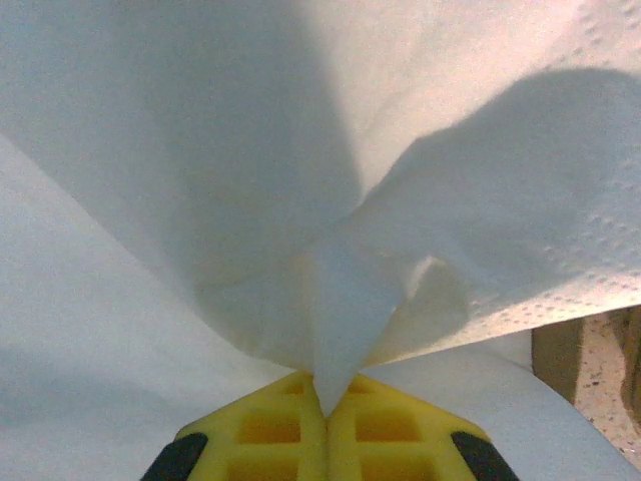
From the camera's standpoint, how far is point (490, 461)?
0.055 m

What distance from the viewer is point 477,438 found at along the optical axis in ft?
0.200

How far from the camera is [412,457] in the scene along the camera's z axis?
0.058 meters

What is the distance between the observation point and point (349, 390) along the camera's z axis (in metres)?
0.080

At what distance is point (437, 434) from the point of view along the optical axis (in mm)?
62

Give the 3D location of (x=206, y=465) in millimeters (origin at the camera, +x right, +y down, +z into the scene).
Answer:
(-16, 32, 56)

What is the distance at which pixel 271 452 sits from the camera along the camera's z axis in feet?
0.193

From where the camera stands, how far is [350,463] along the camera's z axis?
5.6 centimetres

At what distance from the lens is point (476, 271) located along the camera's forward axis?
0.103 metres
